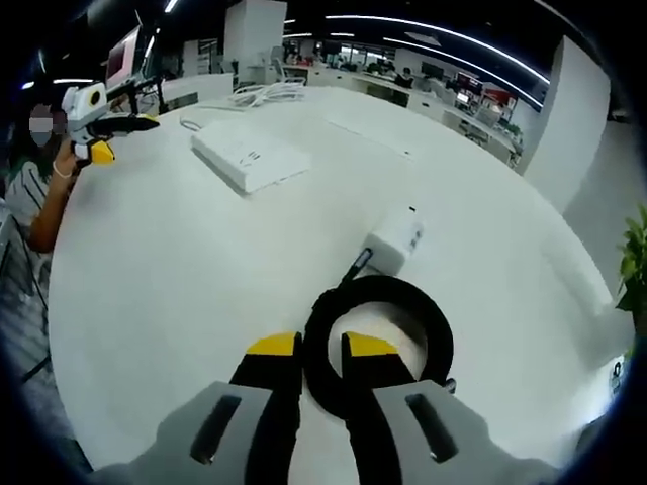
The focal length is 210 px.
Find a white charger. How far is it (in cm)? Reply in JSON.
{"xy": [394, 243], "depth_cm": 14.4}
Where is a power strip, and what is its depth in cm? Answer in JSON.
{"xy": [251, 154], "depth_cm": 22.5}
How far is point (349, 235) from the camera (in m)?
0.203
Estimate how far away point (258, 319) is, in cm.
13.8
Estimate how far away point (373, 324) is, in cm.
14.6
